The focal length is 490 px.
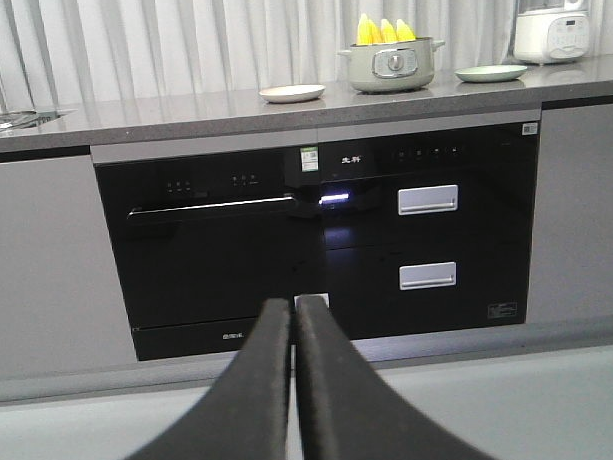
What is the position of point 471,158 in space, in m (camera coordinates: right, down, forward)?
(0.436, -0.190, 1.331)

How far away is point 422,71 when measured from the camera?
1.34m

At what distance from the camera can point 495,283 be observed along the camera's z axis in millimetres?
1490

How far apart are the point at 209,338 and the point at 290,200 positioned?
0.50 metres

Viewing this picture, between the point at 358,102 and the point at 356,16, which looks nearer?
the point at 358,102

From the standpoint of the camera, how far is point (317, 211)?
4.453ft

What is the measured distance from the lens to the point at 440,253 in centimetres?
143.8

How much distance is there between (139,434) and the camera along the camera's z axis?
1.37m

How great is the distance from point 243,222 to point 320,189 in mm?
230

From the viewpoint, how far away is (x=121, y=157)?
50.16 inches

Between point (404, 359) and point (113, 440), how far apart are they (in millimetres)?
879

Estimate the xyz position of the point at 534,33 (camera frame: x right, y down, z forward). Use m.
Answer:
(0.750, -0.649, 1.650)

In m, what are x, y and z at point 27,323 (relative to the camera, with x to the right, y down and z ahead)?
(-0.804, 0.269, 1.435)

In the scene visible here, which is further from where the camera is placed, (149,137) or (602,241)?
(602,241)

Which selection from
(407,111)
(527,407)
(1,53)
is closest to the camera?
(407,111)

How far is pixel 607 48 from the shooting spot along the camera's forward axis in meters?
1.84

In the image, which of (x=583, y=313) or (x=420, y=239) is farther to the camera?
(x=583, y=313)

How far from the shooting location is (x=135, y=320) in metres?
1.47

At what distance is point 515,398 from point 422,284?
15.04 inches

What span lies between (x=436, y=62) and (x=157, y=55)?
3.402 feet

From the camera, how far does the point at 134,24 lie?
1.71 metres

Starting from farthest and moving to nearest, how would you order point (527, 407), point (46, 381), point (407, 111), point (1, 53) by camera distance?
point (1, 53) > point (46, 381) > point (527, 407) > point (407, 111)

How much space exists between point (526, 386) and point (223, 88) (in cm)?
143.0
